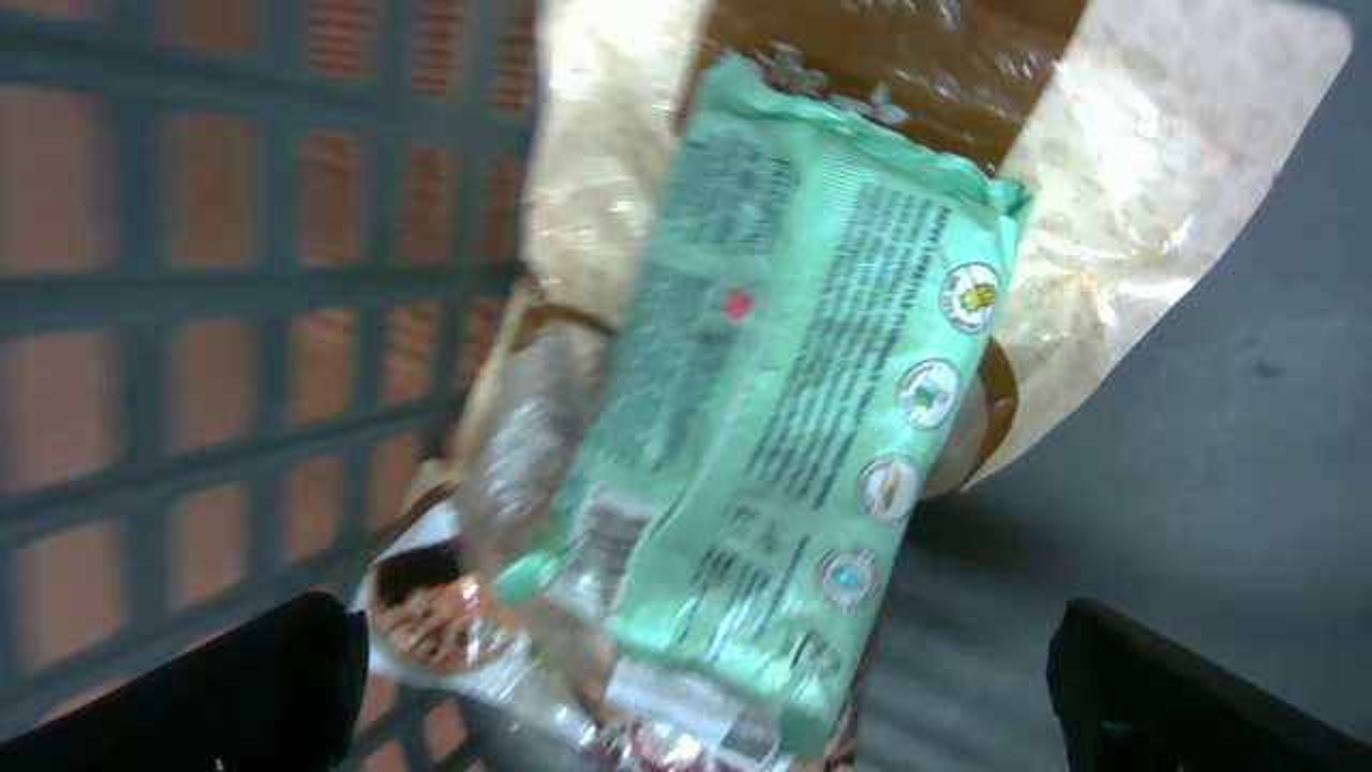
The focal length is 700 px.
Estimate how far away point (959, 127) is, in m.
0.137
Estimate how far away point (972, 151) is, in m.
0.137
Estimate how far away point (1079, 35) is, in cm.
13.1
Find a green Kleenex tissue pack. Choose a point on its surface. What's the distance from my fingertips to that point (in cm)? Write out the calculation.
Where the fingertips would meet: at (680, 634), depth ~ 9.5 cm
Green Kleenex tissue pack: at (830, 256), depth ~ 13.6 cm
Ahead = object depth - fingertip depth = 13.6 - 9.5 = 4.1 cm
Right of the fingertips ~ 2.9 cm
Down from the fingertips ~ -5.9 cm
Total distance = sqrt(ahead**2 + right**2 + down**2) = sqrt(4.1**2 + 2.9**2 + (-5.9)**2) = 7.7 cm
